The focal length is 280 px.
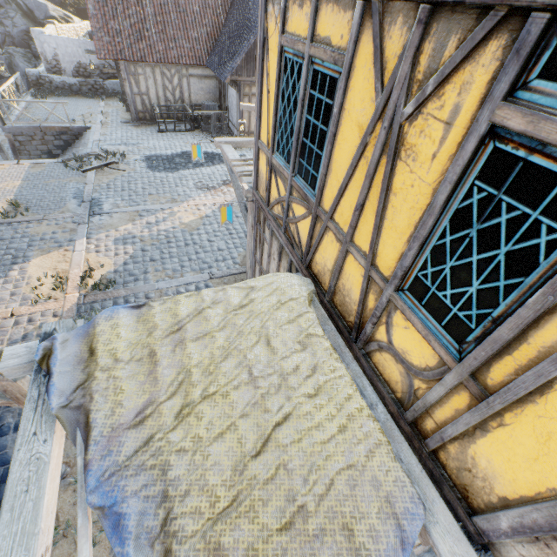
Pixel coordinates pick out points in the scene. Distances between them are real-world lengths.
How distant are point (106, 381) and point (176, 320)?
2.74 feet

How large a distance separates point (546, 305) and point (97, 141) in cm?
1754

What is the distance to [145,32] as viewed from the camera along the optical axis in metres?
14.7

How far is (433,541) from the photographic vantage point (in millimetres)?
2018

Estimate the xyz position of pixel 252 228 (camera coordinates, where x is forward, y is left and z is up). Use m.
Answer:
(6.27, 0.58, 1.13)

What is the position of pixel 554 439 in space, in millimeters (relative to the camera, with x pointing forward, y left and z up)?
(1512, -1500, -876)

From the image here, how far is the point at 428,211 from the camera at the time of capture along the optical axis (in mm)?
1934

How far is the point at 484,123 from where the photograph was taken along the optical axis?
4.95 ft

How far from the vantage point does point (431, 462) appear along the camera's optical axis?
7.72 ft

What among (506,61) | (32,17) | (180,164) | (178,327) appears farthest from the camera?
(32,17)

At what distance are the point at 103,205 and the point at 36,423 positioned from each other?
956 cm

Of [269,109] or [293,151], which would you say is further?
[269,109]

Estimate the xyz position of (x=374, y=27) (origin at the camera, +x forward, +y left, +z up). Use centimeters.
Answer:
(207, -72, 187)

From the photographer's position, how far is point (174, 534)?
73.0 inches

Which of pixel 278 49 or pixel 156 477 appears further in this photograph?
pixel 278 49

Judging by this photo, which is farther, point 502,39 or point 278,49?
point 278,49

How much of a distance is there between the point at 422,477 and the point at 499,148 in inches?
97.4

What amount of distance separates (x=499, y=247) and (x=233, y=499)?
2.41 m

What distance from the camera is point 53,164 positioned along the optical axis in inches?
464

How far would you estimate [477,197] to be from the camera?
165 cm

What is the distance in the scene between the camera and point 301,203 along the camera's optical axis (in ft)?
12.2

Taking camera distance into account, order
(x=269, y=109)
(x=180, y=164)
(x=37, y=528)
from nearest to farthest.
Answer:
(x=37, y=528) → (x=269, y=109) → (x=180, y=164)

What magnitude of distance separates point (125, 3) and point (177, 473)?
21.2 metres
